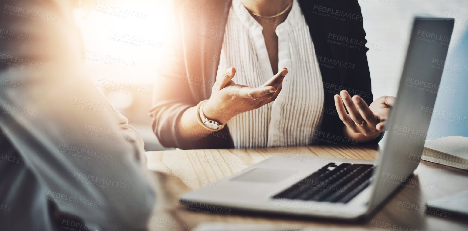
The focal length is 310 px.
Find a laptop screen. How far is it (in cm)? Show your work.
Position in the image: (412, 107)
Endpoints: (373, 207), (438, 18)
Size in pixels = sqrt((438 - 373)^2 + (207 - 18)^2) = 200 px
Actual size: about 20.9 cm
Depth = focal length * actual size / size in pixels = 310 * 20.9 / 200 = 32.4 cm
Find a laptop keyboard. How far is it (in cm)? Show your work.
Position in the image: (331, 183)
Endpoints: (273, 197), (371, 174)
Size in pixels = sqrt((371 - 273)^2 + (197 - 174)^2) = 101 px
Actual size: about 11.2 cm
Depth = focal length * actual size / size in pixels = 310 * 11.2 / 101 = 34.4 cm
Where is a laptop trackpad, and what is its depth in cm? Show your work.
Position in the image: (265, 175)
Endpoints: (230, 179), (298, 171)
Size in pixels = sqrt((298 - 230)^2 + (179 - 171)^2) = 68 px
Actual size: about 8.5 cm
Depth = focal length * actual size / size in pixels = 310 * 8.5 / 68 = 38.8 cm
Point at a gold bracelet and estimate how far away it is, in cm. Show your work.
Position in the image: (200, 116)
Endpoints: (198, 102), (211, 131)
Size in pixels = sqrt((211 - 198)^2 + (131 - 102)^2) = 32 px
Actual size: about 6.4 cm
Depth = focal length * actual size / size in pixels = 310 * 6.4 / 32 = 62.0 cm
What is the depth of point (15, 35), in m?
0.398
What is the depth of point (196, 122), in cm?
63.9
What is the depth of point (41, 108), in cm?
38.2
